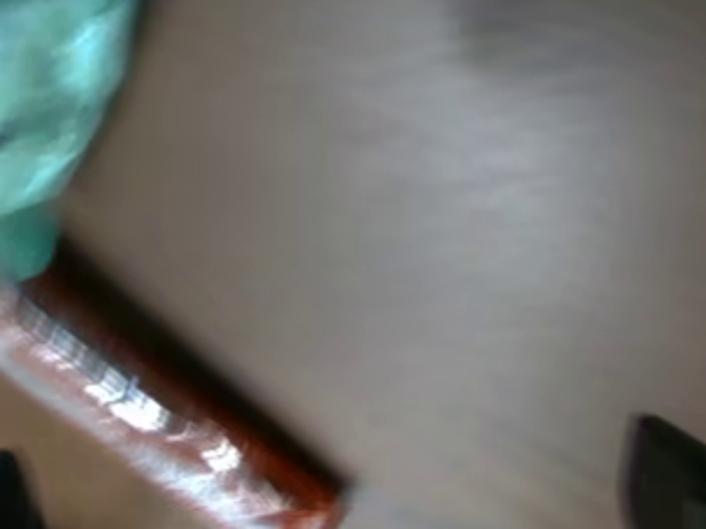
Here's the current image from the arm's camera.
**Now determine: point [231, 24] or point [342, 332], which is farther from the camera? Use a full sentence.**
Of point [231, 24] and point [342, 332], the one farther from the camera is point [342, 332].

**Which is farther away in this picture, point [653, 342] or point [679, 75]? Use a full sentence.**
Of point [653, 342] and point [679, 75], the one with the larger depth is point [653, 342].

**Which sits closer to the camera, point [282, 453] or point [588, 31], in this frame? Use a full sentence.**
For point [282, 453] versus point [588, 31], closer to the camera is point [588, 31].

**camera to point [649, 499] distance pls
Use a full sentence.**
The z-distance from the camera to point [649, 499] is 0.092 meters.

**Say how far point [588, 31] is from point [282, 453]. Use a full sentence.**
Measured point to point, point [588, 31] and point [282, 453] are 0.148 meters apart.

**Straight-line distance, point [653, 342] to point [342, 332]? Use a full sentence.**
The real-world distance between point [653, 342] and point [342, 332] is approximately 0.066 meters.

